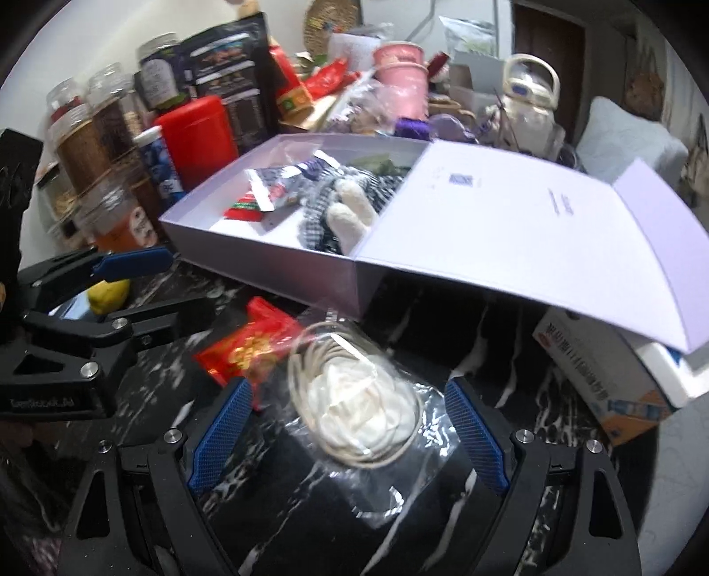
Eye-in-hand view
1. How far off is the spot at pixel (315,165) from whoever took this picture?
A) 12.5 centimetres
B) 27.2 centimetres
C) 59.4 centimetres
B
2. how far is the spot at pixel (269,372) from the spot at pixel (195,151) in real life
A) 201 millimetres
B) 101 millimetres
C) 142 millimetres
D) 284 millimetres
D
